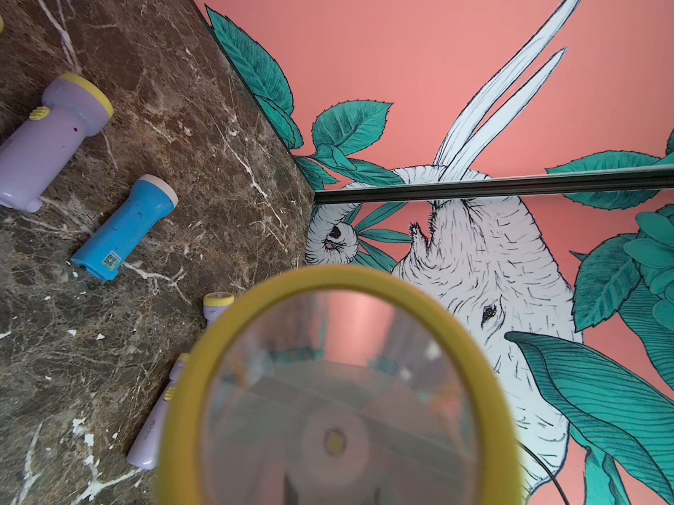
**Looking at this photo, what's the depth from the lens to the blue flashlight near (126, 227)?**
0.300 meters

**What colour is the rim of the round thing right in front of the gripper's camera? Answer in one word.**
Yellow

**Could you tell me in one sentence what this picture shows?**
Several lilac flashlights and a blue one lie on a brown marbled surface beside a pink mural of white animals and green leaves, with a round, yellow-rimmed object close to the camera.

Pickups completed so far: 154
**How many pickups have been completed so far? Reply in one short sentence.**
154 pickups have been completed so far.

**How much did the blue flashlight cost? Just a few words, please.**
Can't tell from the photo.

